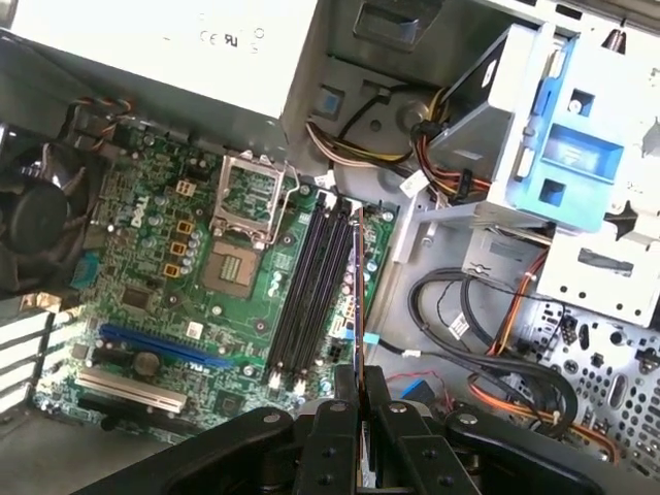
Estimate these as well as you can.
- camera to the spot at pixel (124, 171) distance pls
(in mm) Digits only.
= 327
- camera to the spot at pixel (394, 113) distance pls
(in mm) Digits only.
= 343
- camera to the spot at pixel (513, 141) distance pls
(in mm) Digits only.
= 189
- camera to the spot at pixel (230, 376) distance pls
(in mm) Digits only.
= 338
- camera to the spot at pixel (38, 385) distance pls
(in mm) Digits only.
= 333
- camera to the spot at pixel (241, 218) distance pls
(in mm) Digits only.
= 325
